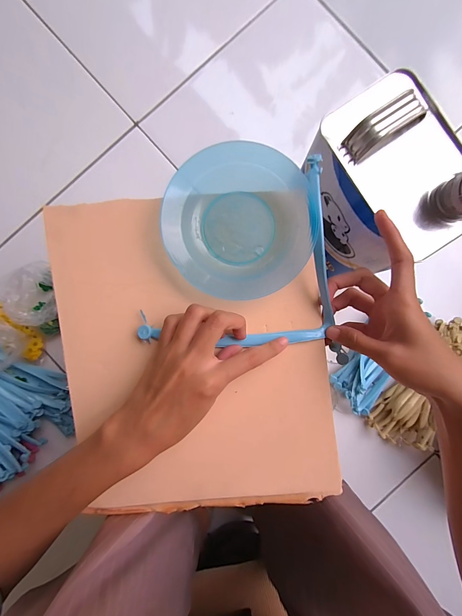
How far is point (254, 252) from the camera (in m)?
0.234
